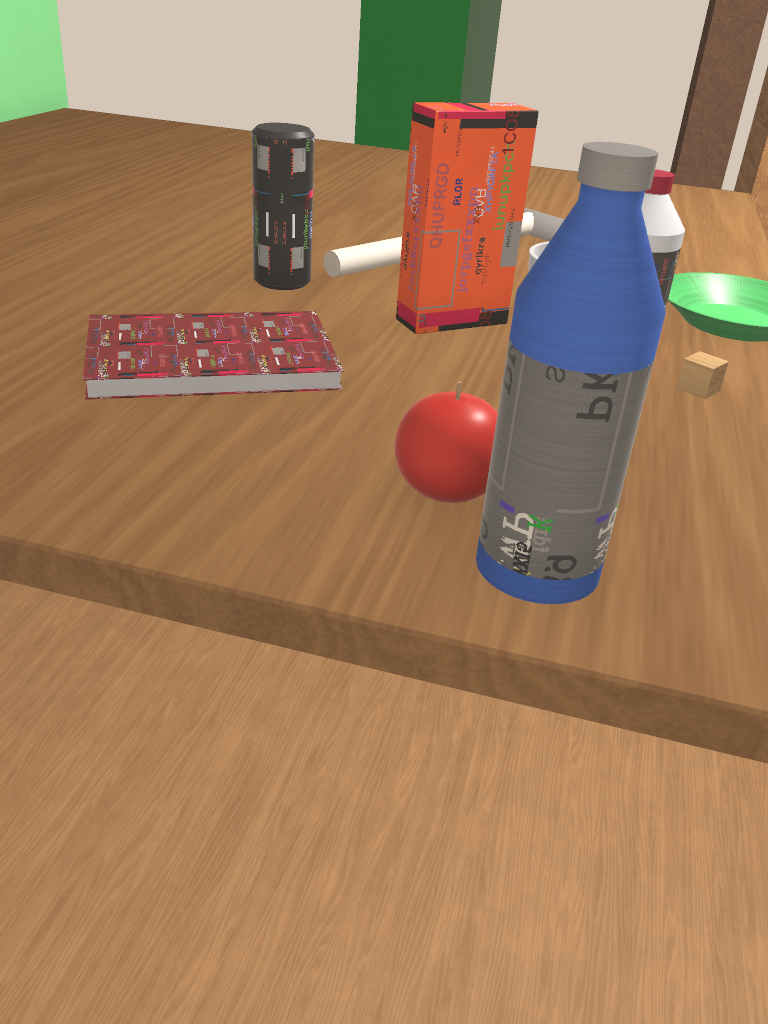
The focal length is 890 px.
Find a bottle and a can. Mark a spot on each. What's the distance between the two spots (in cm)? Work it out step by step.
Bottle: pixel (574, 387), depth ≈ 37.7 cm
Can: pixel (282, 204), depth ≈ 76.0 cm
Difference in the image plane ≈ 27.0 cm
Depth difference = 76.0 − 37.7 = 38.3 cm
Total distance = √(difference in the image plane² + depth difference²) = √(27.0² + 38.3²) = 46.9 cm
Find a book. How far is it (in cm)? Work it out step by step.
Location: (208, 354)
Edge pixels: (85, 357), (332, 348)
Size in the image = √((332 − 85)² + (357 − 348)²) = 247 px
Actual size ≈ 17.5 cm
Depth = focal length × actual size / size in the image = 890 × 17.5 / 247 = 63.1 cm
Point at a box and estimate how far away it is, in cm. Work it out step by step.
Location: (463, 213)
Edge pixels: (458, 328), (475, 103)
Size in the image = √((475 − 458)² + (328 − 103)²) = 226 px
Actual size ≈ 17.3 cm
Depth = focal length × actual size / size in the image = 890 × 17.3 / 226 = 68.1 cm
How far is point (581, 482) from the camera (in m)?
0.401
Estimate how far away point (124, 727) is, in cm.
124.8
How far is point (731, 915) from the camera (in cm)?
106.4
